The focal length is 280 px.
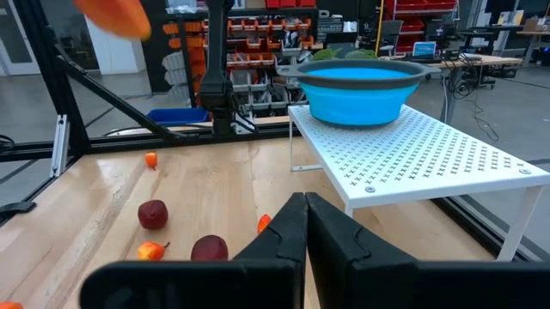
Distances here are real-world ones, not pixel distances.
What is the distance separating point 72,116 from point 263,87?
68.39 inches

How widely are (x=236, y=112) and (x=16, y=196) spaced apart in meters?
0.508

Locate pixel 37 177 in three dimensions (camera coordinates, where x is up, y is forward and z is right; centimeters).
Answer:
(-4.6, 61.1, -53.0)

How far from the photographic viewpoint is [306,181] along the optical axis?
0.555 m

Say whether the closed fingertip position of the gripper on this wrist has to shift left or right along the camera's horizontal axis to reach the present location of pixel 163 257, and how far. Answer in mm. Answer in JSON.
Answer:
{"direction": "left", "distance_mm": 166}

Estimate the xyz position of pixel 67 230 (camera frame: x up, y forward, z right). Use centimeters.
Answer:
(-11.9, 44.3, -33.6)

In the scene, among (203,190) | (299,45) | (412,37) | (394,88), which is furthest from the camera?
(412,37)

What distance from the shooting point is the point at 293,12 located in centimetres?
217.2

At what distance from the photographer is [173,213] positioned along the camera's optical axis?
0.476m

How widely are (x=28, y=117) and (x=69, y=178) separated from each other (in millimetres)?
3903

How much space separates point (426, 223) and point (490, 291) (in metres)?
0.452

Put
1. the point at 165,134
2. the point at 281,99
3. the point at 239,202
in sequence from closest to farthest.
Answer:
the point at 239,202 → the point at 165,134 → the point at 281,99

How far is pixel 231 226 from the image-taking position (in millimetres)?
441

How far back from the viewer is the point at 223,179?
57.3cm

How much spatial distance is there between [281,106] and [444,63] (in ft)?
4.880

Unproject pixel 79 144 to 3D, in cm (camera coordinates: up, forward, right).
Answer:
(3.0, 69.6, -49.6)

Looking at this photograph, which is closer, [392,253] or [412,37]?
[392,253]

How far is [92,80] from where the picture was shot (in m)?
0.649

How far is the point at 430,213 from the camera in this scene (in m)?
0.451

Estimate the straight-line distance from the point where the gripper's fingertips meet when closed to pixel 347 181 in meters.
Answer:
0.190

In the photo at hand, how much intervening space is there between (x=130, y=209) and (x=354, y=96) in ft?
1.378

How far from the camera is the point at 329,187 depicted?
0.532 metres

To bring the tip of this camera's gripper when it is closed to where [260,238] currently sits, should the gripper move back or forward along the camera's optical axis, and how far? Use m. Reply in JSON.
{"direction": "back", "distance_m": 0.040}

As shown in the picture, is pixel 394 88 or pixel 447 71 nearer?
pixel 394 88

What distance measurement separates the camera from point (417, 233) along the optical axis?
1.349 feet

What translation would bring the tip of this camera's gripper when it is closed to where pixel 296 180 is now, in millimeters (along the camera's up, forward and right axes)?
(-30, 450, 29)

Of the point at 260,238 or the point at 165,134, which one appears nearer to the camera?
the point at 260,238
